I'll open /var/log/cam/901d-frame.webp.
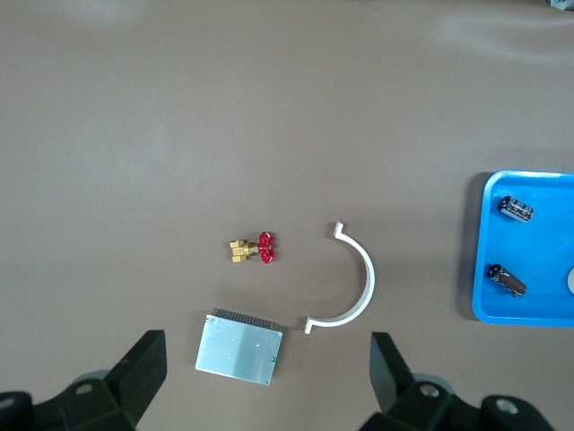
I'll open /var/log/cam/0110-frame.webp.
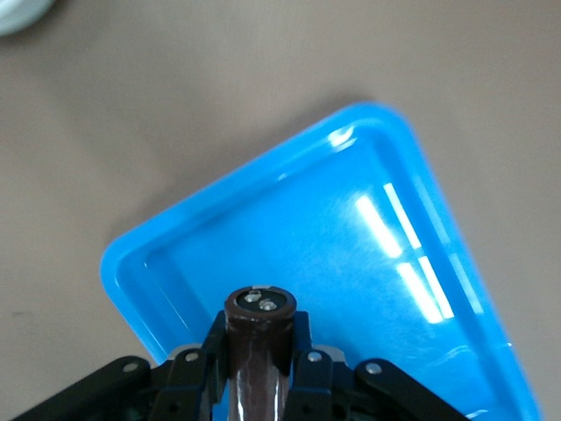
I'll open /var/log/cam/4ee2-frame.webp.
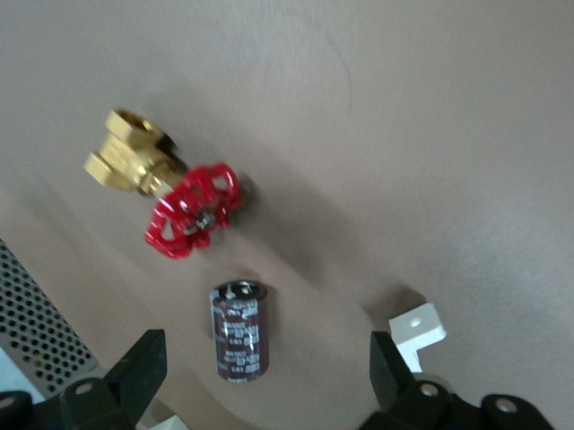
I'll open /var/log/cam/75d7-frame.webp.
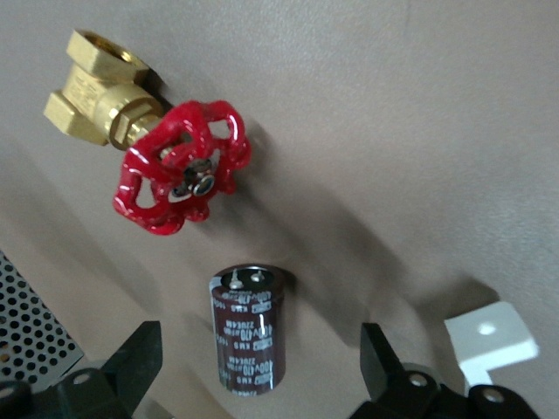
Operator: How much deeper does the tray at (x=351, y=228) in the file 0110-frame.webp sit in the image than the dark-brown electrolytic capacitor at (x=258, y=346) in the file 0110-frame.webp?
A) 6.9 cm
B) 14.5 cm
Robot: B)
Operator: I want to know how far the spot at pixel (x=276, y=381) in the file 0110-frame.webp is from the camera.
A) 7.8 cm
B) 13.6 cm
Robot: B)
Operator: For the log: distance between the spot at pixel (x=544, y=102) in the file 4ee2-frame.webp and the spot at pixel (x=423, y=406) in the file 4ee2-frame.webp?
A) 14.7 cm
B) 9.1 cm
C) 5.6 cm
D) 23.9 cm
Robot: A)
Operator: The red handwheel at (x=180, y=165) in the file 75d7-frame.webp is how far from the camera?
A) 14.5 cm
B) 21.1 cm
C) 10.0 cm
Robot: C)
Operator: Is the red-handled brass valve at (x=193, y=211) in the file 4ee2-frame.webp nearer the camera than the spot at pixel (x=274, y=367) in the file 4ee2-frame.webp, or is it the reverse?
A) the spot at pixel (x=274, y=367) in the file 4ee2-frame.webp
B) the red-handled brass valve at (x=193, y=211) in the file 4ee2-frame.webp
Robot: B)
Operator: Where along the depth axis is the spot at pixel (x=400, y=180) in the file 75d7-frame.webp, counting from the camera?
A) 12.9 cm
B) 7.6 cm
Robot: A)
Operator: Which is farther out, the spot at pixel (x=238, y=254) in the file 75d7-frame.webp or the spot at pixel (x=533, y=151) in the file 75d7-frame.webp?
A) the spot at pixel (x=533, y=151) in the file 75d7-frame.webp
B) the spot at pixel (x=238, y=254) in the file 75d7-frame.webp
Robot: B)
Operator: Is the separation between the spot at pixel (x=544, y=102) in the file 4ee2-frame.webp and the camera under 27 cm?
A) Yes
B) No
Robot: A)
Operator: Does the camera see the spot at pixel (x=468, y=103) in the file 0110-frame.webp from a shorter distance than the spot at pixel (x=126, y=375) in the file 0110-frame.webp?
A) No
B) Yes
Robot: A)
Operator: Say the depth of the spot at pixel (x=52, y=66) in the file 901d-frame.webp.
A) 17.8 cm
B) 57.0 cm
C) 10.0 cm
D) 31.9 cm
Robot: B)
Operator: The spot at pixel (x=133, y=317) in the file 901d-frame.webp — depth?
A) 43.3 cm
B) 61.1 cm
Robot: B)
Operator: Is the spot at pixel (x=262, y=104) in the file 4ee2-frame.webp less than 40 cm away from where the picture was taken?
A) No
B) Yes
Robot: B)
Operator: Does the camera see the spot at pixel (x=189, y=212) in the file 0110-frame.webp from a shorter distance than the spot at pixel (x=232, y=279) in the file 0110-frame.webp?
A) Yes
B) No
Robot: A)
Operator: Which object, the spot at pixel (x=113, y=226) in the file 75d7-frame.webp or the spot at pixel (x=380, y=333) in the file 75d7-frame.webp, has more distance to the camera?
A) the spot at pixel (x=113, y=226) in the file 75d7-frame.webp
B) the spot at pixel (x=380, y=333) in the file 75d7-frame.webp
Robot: A)
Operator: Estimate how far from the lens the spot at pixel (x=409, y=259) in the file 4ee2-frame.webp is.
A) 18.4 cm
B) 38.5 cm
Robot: A)
